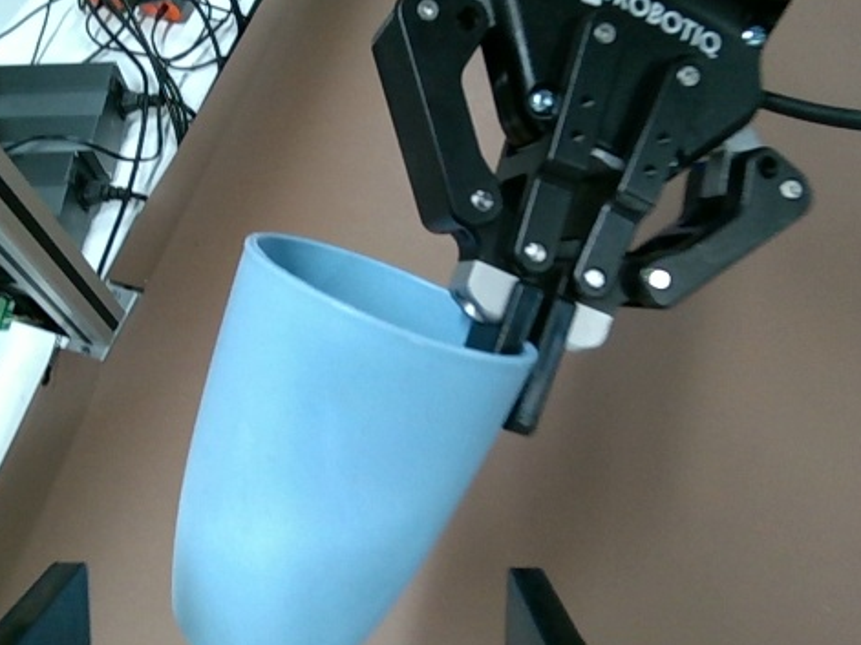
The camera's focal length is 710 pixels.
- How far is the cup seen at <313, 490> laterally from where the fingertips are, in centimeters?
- 0.2 cm to the right
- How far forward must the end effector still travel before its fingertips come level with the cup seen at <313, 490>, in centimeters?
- 2.5 cm
